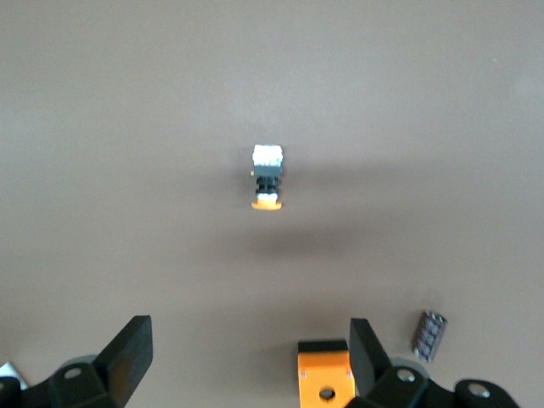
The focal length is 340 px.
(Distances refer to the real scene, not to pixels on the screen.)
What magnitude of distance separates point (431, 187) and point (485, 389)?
38.1cm

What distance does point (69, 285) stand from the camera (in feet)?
1.642

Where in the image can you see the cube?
(325,379)

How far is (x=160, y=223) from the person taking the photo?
472mm

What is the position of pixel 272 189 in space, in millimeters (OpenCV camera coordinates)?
(0, -18, 430)

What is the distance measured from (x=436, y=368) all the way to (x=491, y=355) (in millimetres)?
79

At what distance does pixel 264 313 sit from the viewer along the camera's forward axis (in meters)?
0.488

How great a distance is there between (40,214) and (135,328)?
0.441 m

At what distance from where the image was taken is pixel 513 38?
1.302ft

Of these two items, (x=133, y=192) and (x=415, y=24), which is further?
(x=133, y=192)

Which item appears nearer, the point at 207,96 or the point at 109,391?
the point at 109,391

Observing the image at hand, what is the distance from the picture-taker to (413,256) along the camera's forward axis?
45.7cm

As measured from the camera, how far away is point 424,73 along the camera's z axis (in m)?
0.411

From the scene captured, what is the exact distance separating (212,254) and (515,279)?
0.418 m

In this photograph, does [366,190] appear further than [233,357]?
No

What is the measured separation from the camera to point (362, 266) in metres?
0.465

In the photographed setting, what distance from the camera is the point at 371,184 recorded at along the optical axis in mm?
442

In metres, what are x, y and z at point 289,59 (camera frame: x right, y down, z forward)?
(0.022, -0.180, 0.419)

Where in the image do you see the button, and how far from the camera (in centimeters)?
[266,178], 42.8 centimeters
